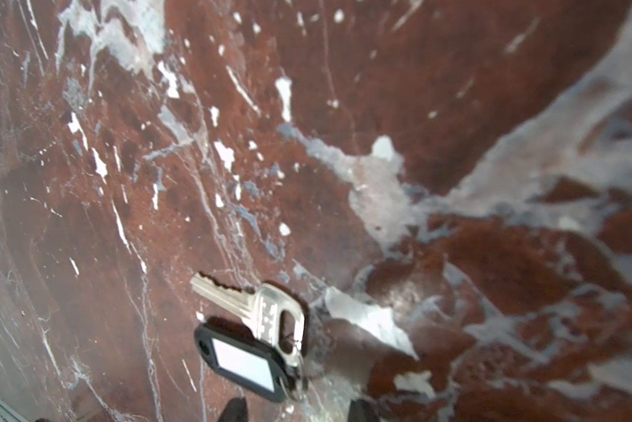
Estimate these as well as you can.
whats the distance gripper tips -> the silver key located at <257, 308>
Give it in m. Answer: 0.032
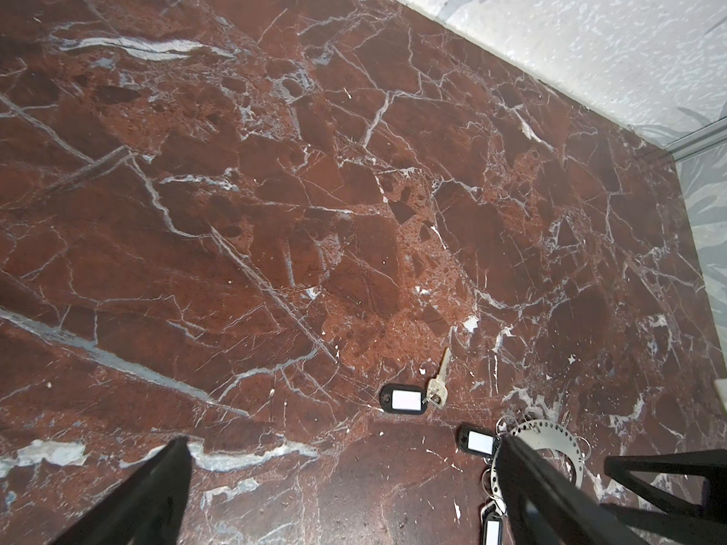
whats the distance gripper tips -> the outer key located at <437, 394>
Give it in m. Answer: 0.220
